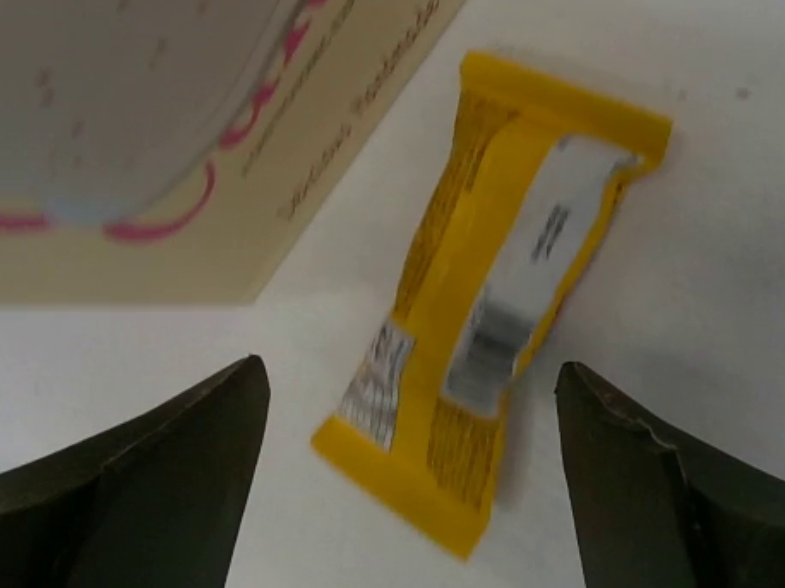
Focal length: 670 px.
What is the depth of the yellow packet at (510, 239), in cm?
19.0
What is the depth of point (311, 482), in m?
0.246
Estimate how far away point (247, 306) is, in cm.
25.6
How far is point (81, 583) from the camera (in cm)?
7.4
